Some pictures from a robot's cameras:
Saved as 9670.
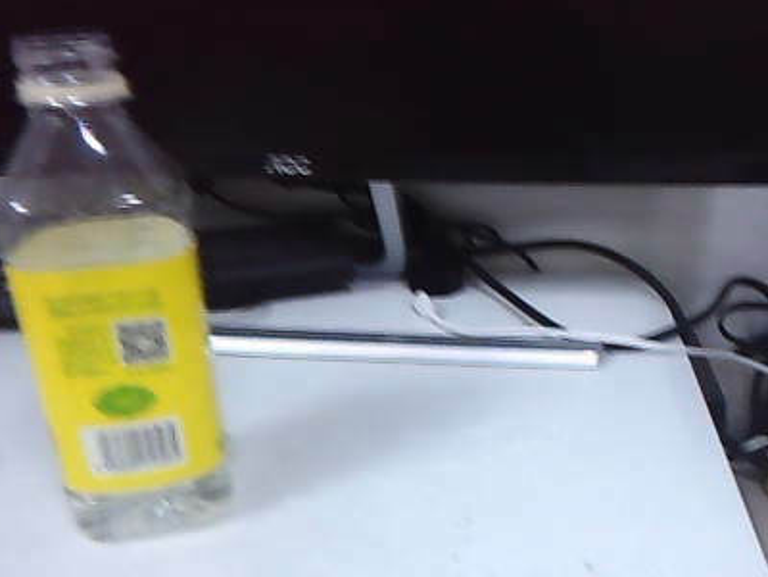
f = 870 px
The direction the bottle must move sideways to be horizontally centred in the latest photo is right.
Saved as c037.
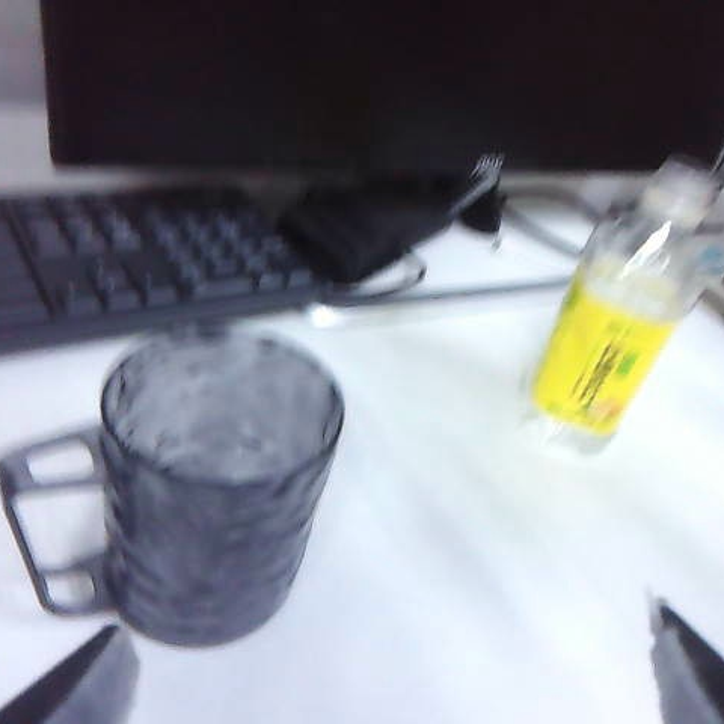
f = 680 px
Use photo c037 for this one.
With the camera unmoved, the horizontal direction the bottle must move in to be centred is left.
